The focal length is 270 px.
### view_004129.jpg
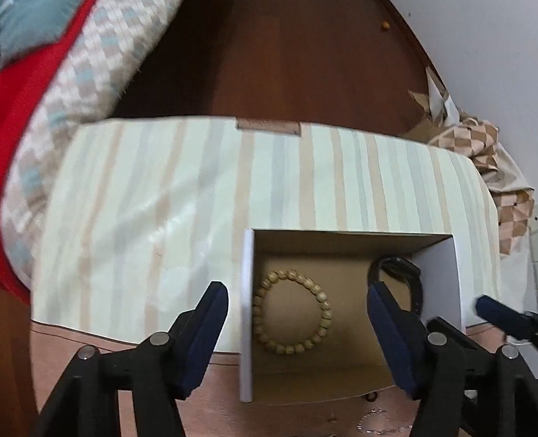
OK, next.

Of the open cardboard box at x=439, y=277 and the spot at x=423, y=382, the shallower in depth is the spot at x=423, y=382.
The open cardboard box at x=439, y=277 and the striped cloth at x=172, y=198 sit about 26 centimeters from each other.
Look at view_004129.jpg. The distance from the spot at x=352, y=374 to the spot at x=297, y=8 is 158 centimeters.
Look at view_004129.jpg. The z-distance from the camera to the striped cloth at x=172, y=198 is 25 centimeters.
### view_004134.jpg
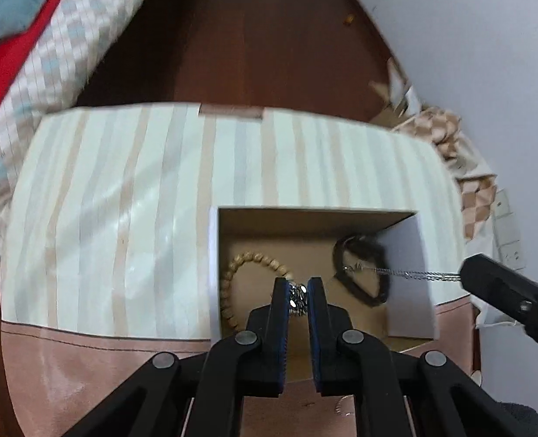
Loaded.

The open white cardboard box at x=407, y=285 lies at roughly 22 centimeters from the camera.
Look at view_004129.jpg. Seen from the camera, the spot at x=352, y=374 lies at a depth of 19 centimeters.
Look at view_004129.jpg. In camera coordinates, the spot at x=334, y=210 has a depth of 26 centimeters.
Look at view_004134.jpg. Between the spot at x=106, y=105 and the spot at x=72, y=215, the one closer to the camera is the spot at x=72, y=215.
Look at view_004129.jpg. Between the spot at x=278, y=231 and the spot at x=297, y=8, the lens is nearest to the spot at x=278, y=231.
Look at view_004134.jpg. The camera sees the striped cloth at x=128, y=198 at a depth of 23 centimeters.
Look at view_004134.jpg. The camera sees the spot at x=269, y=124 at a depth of 29 centimeters.
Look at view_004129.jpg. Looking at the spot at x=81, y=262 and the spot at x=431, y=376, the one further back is the spot at x=81, y=262.
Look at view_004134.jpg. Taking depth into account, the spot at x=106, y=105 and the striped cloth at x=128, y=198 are 74 centimeters apart.
